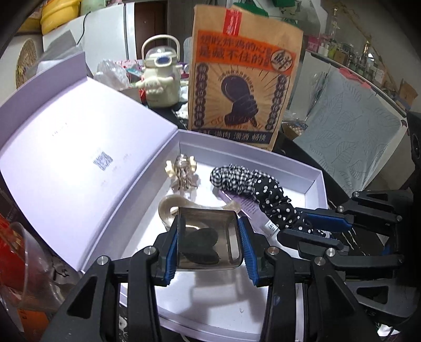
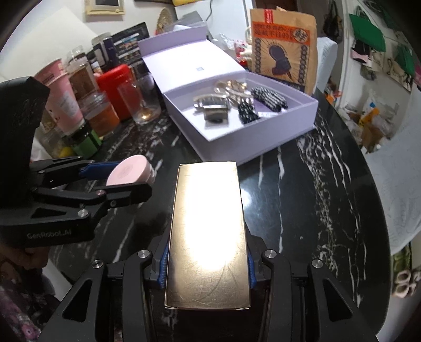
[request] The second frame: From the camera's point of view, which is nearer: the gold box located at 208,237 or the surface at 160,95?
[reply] The gold box located at 208,237.
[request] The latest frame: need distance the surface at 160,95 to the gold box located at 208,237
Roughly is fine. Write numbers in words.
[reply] Forty centimetres.
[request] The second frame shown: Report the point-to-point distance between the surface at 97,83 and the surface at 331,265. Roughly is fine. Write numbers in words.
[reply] Fifty-seven centimetres.
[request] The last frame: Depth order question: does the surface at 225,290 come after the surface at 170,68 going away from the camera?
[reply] No.
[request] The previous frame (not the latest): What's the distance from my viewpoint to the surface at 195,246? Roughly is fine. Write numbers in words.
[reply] Nine centimetres.
